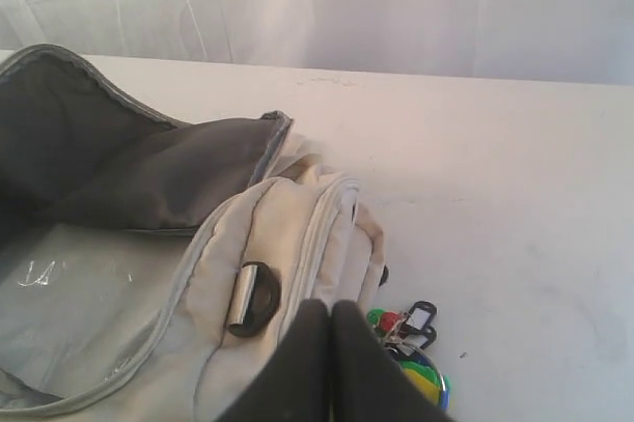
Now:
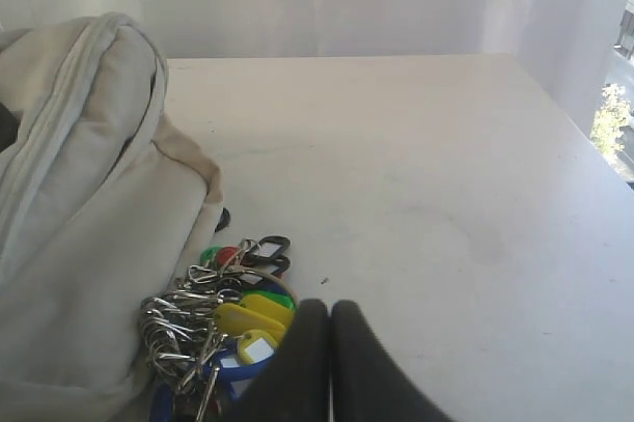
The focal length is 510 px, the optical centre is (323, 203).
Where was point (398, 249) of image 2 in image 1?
[529, 333]
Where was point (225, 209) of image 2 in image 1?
[385, 267]
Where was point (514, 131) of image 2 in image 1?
out of view
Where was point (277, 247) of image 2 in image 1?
[427, 316]
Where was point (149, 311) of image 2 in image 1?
hidden
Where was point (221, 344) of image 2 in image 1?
hidden
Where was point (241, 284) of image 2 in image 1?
[398, 355]
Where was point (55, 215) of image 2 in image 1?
hidden
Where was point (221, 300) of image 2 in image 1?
hidden
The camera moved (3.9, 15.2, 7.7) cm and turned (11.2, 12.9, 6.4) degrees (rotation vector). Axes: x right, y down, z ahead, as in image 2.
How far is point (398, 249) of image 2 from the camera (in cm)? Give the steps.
In image 1: (529, 333)
Lens distortion: small
Without the rotation = (529, 333) rotated by (-11.2, -12.9, -6.4) degrees = (432, 415)
Disparity in y = 415 − 249 = 166 px
Pixels from centre = 415 − 203 = 212 px
Depth = (focal length × move down − pixels from centre × move ahead) / disparity = (510 × 15.2 − 212 × 7.7) / 166 = (7752 − 1632.4) / 166 = 6119.6 / 166 = 36.9 cm
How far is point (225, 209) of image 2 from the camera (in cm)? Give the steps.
In image 1: (385, 267)
Lens distortion: small
Without the rotation = (385, 267) rotated by (-11.2, -12.9, -6.4) degrees = (283, 371)
Disparity in y = 371 − 209 = 162 px
Pixels from centre = 371 − 203 = 168 px
Depth = (focal length × move down − pixels from centre × move ahead) / disparity = (510 × 15.2 − 168 × 7.7) / 162 = (7752 − 1293.6) / 162 = 6458.4 / 162 = 39.9 cm
